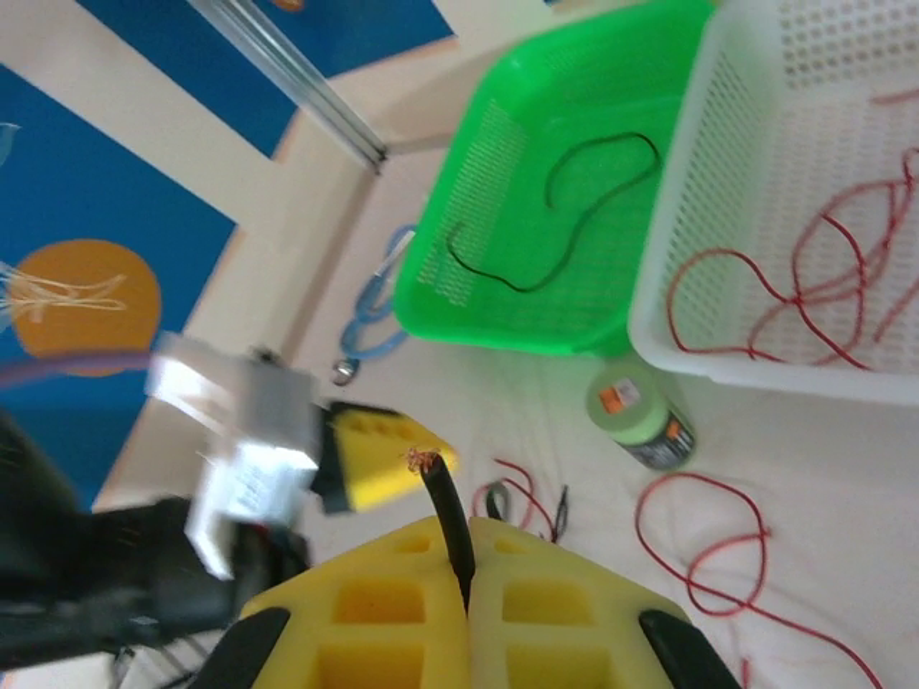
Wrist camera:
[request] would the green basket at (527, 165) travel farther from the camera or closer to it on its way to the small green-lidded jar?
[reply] closer
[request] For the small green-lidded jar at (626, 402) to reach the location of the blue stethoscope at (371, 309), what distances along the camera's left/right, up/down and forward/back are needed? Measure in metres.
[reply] left: 0.224m, up: 0.084m, forward: 0.367m
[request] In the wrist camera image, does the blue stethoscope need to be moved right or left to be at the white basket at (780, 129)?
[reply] right
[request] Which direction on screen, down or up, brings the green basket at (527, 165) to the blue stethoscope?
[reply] down
